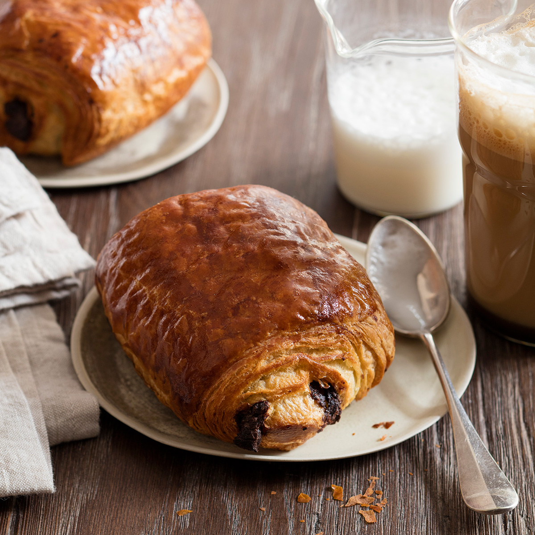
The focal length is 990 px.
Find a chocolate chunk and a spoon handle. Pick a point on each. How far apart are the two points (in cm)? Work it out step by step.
Chocolate chunk: at (251, 425), depth ~ 36.6 cm
Spoon handle: at (473, 452), depth ~ 37.5 cm
Gap across the image ~ 8.5 cm
Depth gap = 37.5 - 36.6 = 0.9 cm
Total distance = sqrt(gap across the image**2 + depth gap**2) = sqrt(8.5**2 + 0.9**2) = 8.5 cm
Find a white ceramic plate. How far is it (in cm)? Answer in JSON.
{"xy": [337, 441], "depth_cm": 39.3}
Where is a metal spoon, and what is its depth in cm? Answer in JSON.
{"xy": [417, 318], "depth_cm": 43.4}
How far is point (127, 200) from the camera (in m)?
0.540
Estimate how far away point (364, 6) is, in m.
0.522
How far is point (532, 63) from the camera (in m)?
0.383
